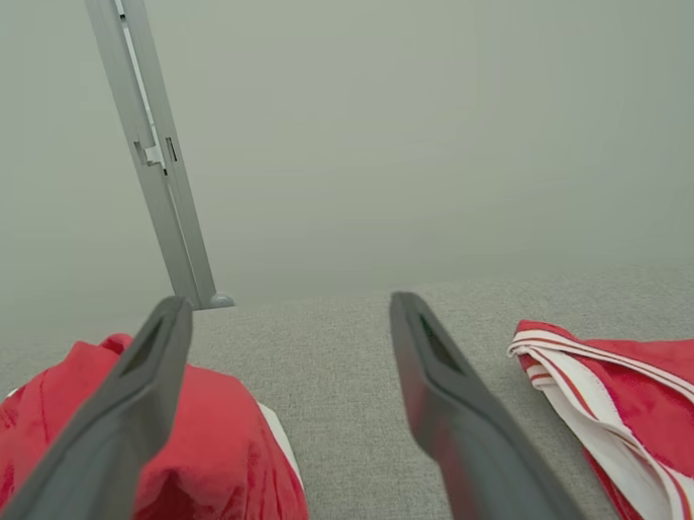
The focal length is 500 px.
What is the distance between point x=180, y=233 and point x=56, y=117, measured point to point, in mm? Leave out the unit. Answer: 251
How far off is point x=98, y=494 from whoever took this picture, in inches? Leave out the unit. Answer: 2.5
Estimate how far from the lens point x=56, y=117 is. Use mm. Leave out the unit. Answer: 688
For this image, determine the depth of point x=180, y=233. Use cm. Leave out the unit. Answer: 76.7
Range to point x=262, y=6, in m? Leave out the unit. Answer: 0.645
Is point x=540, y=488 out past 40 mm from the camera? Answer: Yes.
